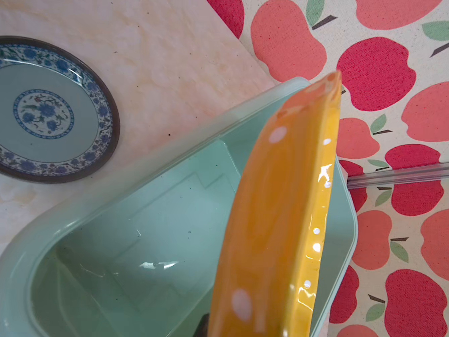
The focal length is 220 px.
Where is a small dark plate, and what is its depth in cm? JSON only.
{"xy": [28, 107], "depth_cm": 25.6}
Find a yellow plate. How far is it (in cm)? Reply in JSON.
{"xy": [287, 173], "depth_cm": 6.5}
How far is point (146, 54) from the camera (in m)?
0.35
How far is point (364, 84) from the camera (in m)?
0.52
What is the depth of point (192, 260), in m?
0.37
